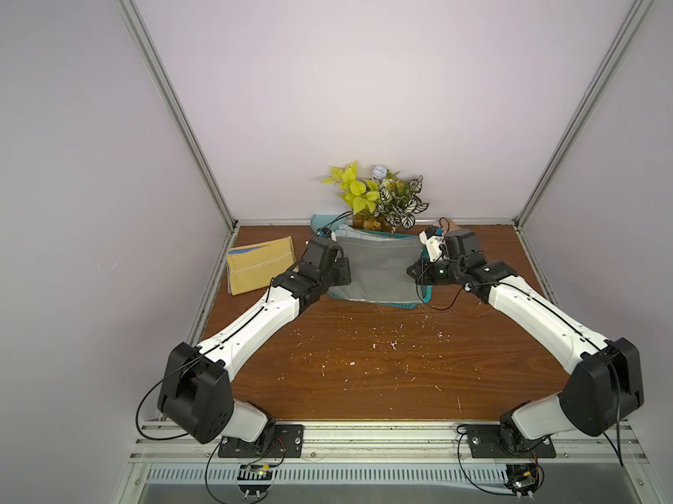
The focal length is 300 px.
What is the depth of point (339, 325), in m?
0.95
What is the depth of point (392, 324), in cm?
95.5
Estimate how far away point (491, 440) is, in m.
0.74
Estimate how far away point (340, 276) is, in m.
0.76
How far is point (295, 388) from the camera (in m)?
0.83
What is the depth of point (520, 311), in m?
0.53
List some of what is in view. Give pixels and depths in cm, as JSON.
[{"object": "artificial green plant", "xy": [385, 201], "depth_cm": 94.2}, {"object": "aluminium front rail", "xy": [444, 440], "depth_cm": 76.4}]
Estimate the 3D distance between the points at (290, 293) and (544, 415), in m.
0.52
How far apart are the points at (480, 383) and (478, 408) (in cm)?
6.9
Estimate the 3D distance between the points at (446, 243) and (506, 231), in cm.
69.1
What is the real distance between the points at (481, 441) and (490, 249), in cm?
66.2
